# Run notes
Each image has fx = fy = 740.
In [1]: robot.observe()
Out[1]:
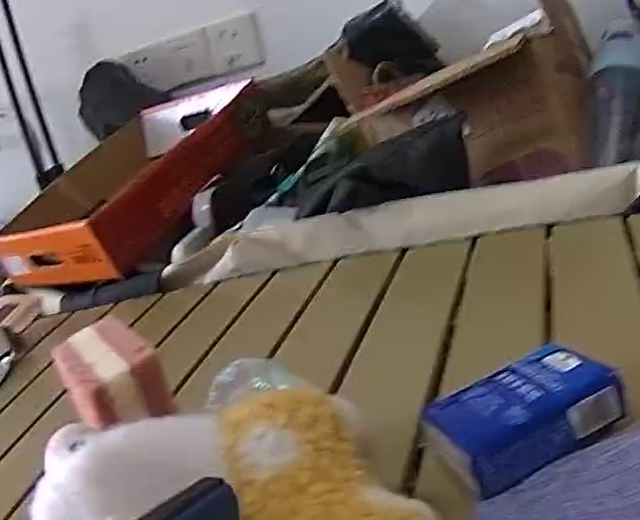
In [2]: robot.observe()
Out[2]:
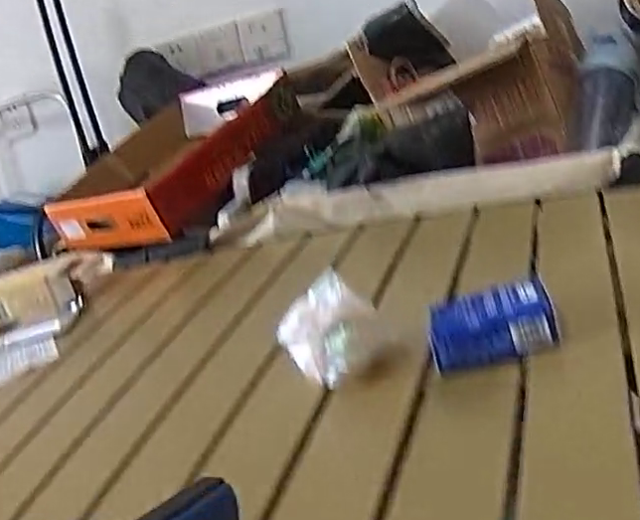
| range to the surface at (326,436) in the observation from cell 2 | 402 millimeters. |
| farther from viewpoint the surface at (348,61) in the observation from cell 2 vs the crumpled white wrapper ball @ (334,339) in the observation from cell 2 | The surface at (348,61) in the observation from cell 2. |
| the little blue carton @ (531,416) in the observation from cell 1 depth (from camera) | 282 millimeters. |
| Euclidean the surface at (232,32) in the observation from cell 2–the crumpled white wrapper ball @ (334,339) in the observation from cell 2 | 1008 millimeters. |
